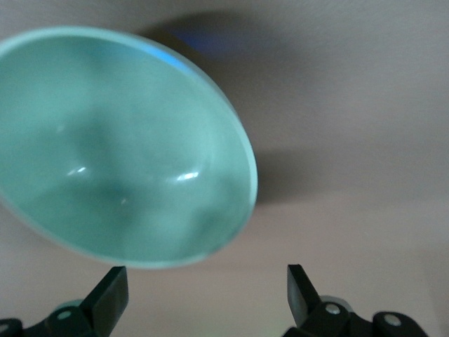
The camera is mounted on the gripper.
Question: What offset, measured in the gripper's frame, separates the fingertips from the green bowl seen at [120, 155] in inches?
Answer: left: 2.4 inches / up: 2.6 inches / forward: 1.0 inches

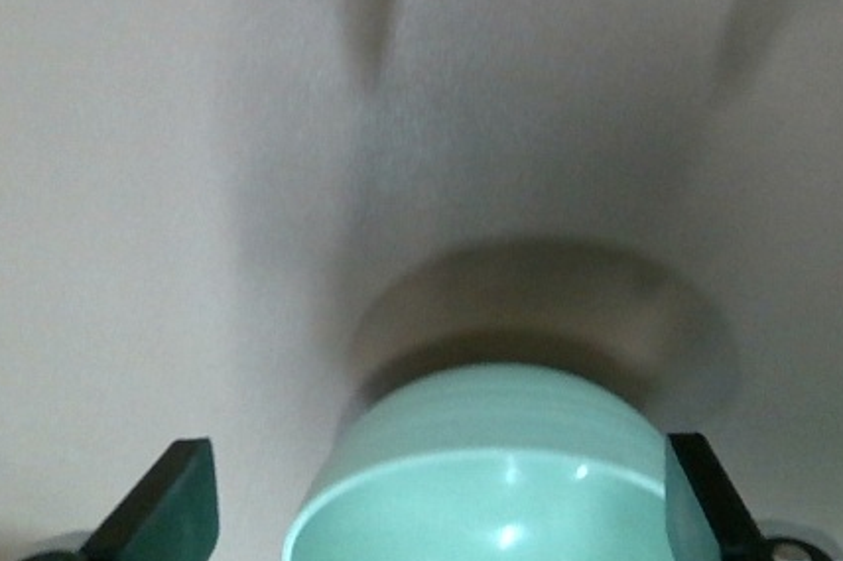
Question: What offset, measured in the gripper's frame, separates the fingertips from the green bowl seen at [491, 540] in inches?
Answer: right: 0.4 inches / down: 3.6 inches / forward: 4.2 inches

